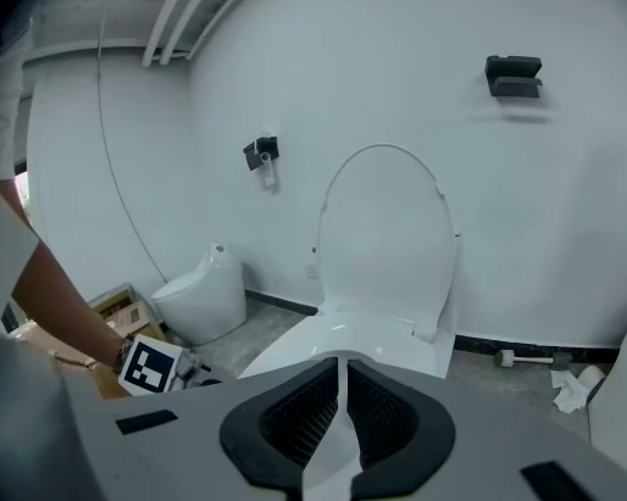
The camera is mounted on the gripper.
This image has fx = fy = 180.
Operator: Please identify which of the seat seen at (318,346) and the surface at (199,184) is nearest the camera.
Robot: The seat seen at (318,346)
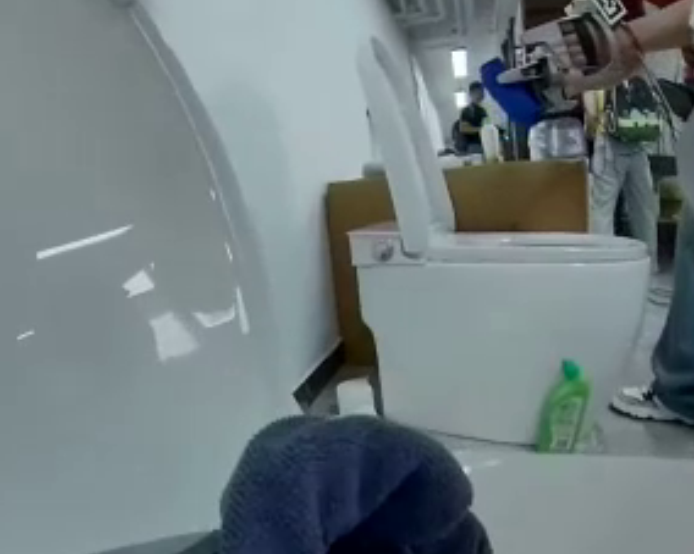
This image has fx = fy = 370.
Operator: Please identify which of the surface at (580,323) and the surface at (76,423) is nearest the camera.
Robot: The surface at (76,423)
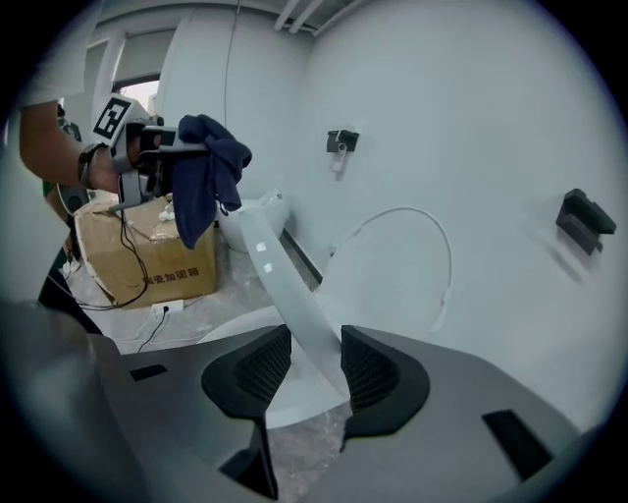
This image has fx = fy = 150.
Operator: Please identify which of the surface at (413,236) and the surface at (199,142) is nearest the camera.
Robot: The surface at (199,142)
